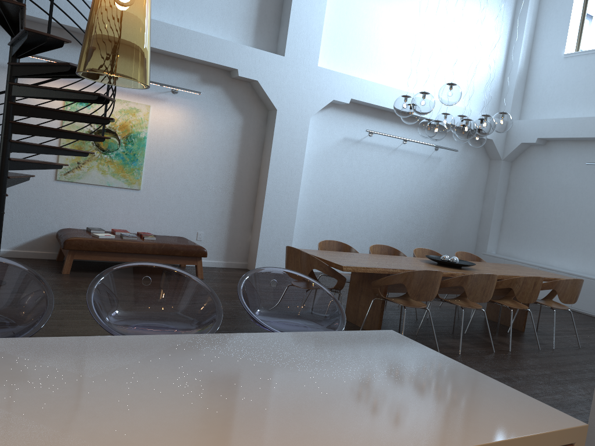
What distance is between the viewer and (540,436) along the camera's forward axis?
1409mm

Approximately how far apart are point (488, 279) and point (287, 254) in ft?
6.73

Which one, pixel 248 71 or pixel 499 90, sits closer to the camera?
pixel 248 71

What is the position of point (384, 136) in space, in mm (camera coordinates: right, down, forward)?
(1584, -1573, 9331)

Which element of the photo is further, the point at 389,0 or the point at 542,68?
the point at 542,68

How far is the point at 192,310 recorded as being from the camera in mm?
2206

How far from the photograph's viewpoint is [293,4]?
7788 mm

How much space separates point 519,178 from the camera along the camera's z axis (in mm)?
10460

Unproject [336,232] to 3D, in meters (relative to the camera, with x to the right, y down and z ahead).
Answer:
(0.69, 0.16, 9.10)

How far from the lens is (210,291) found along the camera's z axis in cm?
221

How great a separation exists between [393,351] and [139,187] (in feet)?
19.8

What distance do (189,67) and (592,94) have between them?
23.4ft

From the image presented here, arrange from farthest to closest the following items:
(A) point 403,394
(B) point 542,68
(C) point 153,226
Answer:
(B) point 542,68, (C) point 153,226, (A) point 403,394

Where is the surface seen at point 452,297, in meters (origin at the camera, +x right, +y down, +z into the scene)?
(2.54, 1.21, 8.43)

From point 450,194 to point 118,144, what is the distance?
252 inches

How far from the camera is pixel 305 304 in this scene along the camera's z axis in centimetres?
257

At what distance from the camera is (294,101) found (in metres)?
8.02

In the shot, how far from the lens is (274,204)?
8081 millimetres

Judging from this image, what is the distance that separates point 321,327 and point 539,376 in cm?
334

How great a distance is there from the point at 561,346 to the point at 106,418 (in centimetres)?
616

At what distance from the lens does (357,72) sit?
8.87m

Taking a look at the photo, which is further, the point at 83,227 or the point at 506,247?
the point at 506,247

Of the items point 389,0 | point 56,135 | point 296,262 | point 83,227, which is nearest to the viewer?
point 296,262
